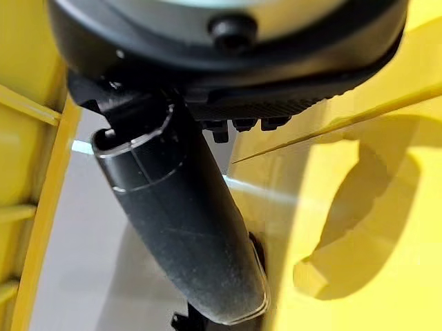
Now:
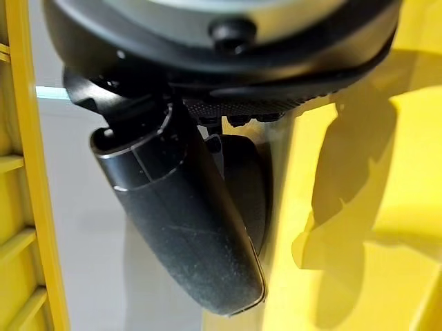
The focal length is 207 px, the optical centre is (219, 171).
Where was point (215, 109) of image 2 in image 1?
on the gripper
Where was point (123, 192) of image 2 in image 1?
on the gripper
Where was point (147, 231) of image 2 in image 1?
on the gripper
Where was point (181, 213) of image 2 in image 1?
on the gripper
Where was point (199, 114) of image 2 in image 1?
on the gripper
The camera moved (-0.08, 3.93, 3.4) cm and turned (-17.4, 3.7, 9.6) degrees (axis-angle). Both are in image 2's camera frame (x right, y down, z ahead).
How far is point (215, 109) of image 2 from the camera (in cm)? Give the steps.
In image 1: it moves with the camera, so can't triangulate
Depth by eye ≈ 7.4 cm
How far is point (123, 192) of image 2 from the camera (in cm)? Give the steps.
In image 1: it moves with the camera, so can't triangulate
Depth by eye ≈ 6.2 cm
